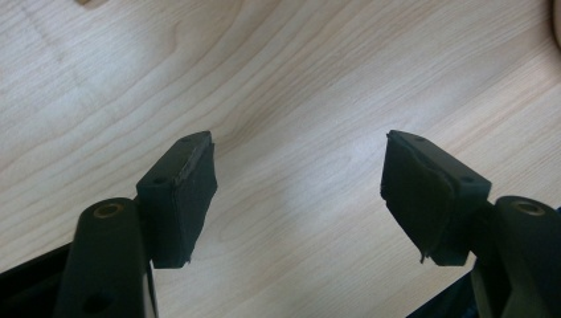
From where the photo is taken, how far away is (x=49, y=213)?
18.1 cm

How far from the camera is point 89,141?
0.590 ft

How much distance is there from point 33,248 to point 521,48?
14.14 inches

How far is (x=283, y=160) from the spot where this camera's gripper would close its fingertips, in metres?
0.09

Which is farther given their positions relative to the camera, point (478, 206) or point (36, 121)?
point (36, 121)

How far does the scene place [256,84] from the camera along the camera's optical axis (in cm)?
18.8

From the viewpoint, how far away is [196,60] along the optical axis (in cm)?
18.3

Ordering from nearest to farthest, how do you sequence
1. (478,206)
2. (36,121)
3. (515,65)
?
(478,206), (36,121), (515,65)

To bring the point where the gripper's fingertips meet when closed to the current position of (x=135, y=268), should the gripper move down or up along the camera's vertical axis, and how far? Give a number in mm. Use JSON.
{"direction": "down", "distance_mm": 26}

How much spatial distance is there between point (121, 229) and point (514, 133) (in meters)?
0.26

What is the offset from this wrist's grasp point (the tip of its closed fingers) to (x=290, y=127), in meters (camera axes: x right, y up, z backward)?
(0.002, 0.016, -0.085)

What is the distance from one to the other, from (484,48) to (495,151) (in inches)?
2.95

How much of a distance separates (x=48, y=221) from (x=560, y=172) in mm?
364

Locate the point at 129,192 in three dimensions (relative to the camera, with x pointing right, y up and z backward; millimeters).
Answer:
(-98, -22, -185)

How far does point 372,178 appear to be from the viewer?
0.20 m

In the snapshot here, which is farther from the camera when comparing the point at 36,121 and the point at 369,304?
the point at 369,304

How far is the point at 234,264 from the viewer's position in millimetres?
196

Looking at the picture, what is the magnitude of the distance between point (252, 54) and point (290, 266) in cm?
14.6

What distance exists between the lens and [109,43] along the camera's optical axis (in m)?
0.18

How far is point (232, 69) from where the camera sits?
18.5 centimetres

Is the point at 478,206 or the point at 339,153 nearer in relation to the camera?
the point at 478,206

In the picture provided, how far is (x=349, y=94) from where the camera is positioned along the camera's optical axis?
0.20m

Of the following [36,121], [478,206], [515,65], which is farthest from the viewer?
[515,65]

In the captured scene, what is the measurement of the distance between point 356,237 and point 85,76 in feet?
0.68

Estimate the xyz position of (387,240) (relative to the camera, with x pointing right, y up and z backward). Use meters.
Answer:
(0.077, -0.059, -0.207)

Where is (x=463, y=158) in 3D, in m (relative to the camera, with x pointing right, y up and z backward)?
(0.133, 0.001, -0.208)

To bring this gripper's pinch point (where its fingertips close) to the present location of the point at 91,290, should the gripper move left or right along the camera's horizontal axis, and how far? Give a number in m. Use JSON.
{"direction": "left", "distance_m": 0.038}
